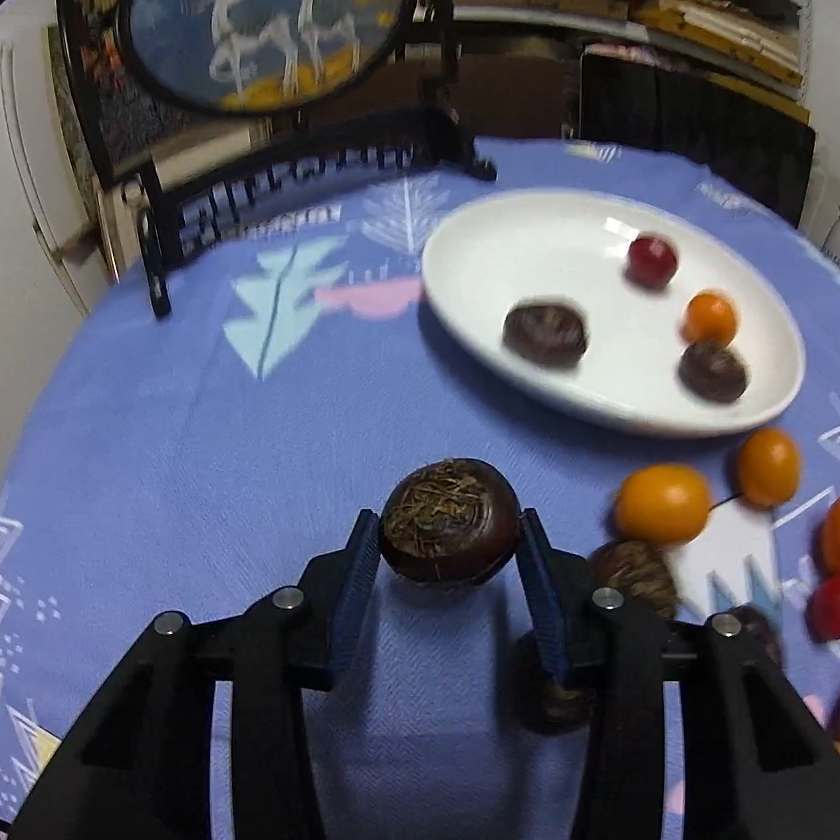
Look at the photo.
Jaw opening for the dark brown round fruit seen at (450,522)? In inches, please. 1.5 inches
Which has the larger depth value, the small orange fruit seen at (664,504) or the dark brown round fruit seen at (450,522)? The small orange fruit
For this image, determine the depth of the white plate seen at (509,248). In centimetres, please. 28.2 centimetres
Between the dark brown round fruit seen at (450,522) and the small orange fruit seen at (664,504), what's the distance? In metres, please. 0.087 metres
